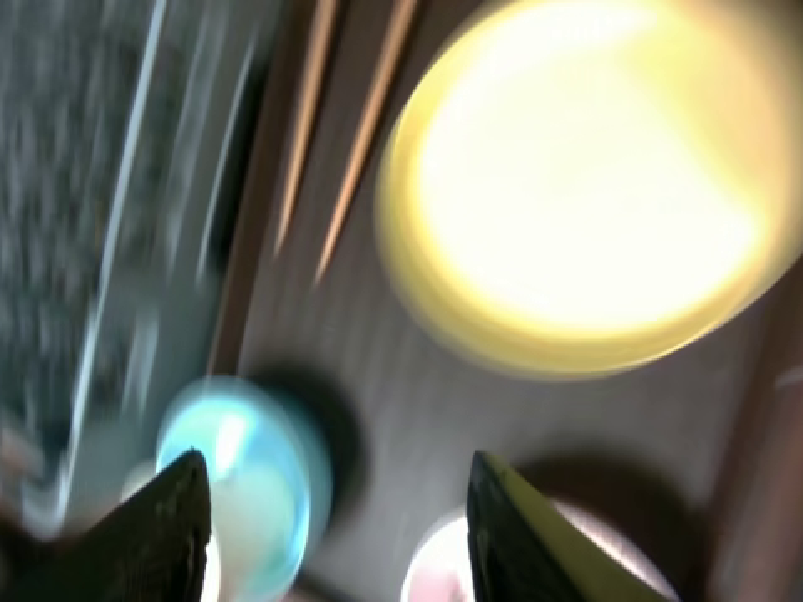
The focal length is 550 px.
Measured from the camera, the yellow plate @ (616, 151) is 26.0 centimeters away.
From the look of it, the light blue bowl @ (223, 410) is 33.5 centimeters from the camera.
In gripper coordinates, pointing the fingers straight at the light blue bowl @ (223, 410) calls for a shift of 6.8 centimeters to the left and 13.1 centimeters down.
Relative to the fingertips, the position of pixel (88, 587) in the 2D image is lower.
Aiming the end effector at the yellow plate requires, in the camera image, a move up.
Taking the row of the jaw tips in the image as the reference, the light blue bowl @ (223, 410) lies above it.
